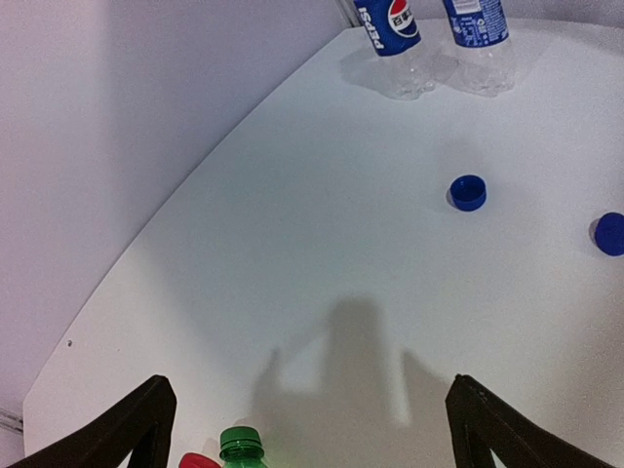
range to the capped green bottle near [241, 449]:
19.3 cm
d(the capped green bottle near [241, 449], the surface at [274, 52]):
65.2 cm
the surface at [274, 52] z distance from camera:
60.0 cm
